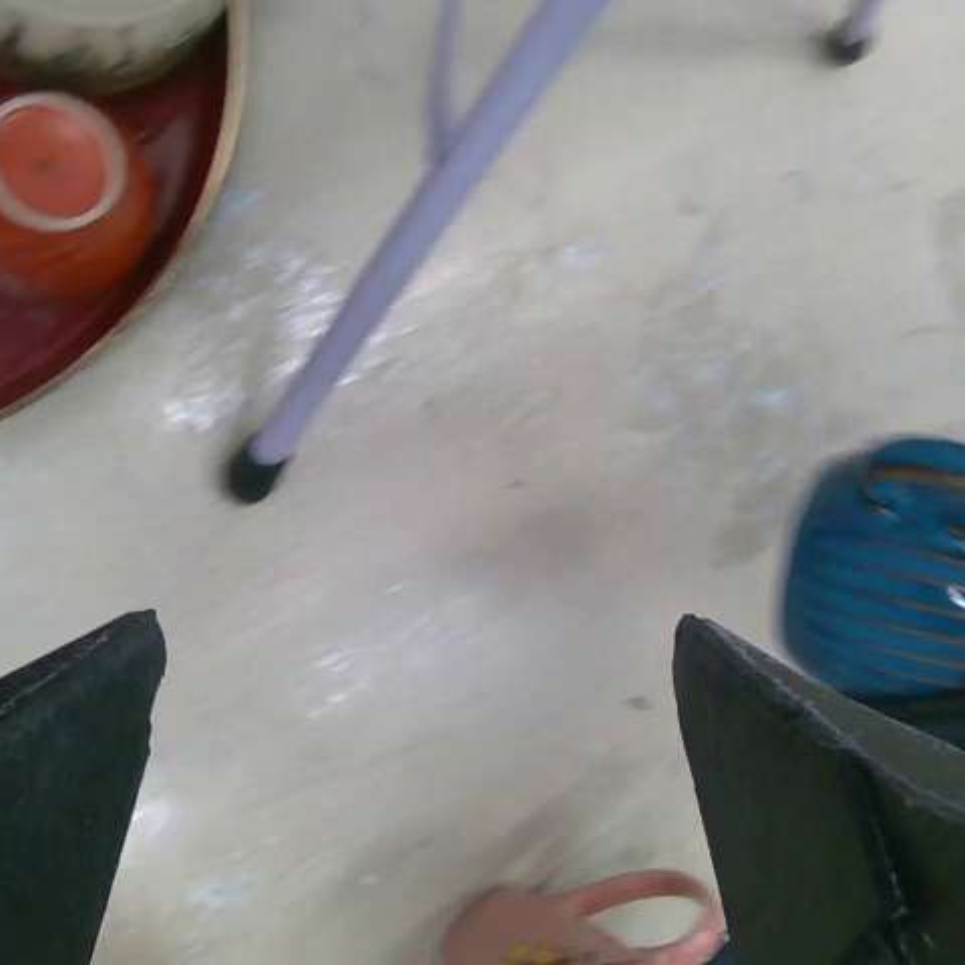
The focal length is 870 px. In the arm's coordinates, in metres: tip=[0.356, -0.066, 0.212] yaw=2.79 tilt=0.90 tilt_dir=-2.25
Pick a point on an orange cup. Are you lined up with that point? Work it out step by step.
Orange cup: at (51, 181)
Going straight down, the gripper lands at: (241, 545)
Error right in the image ≈ -0.064 m
Error up in the image ≈ 0.111 m
Image right, in the arm's axes = (cos(yaw), sin(yaw)) = (cos(2.79), sin(2.79)) = (-0.939, 0.344)
Image up, in the arm's axes = (-sin(yaw), cos(yaw)) = (-0.344, -0.939)
Move = error right × image right + error up × image up = -0.064 × (-0.939, 0.344) + 0.111 × (-0.344, -0.939) = (0.022, -0.126) m
New position = tip + move = (0.356, -0.066) + (0.022, -0.126) = (0.378, -0.192) m
Length of the move = √(0.022² + (-0.126)²) = 0.128 m
Lined up (within 0.02 m)? 0.128 ≥ 0.02, so no
